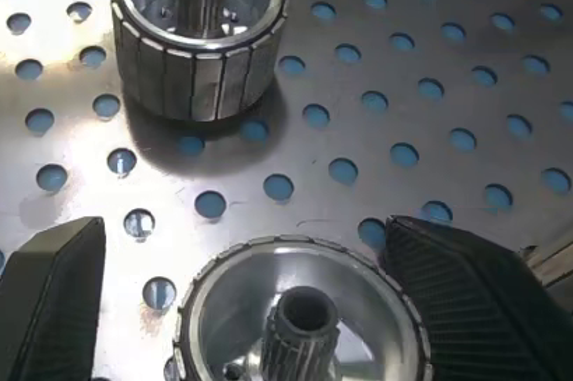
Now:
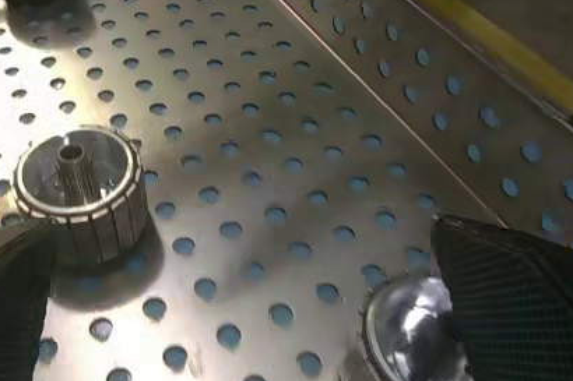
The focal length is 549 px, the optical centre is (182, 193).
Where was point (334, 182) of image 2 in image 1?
[504, 59]
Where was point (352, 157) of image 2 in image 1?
[527, 30]
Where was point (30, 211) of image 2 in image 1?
[140, 36]
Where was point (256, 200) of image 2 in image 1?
[406, 68]
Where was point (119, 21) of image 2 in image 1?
out of view
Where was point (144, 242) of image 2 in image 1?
[264, 103]
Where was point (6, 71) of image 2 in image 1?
out of view
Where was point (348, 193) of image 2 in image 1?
[522, 75]
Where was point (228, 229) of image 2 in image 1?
[371, 100]
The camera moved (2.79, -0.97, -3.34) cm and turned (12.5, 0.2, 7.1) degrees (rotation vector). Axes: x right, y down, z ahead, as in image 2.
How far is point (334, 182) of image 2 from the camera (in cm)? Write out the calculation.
Match in image 1: (504, 59)
Lens distortion: too large to triangulate
Depth ~ 17.0 cm
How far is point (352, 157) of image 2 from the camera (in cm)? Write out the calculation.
Match in image 1: (527, 30)
Lens distortion: too large to triangulate
Depth ~ 17.6 cm
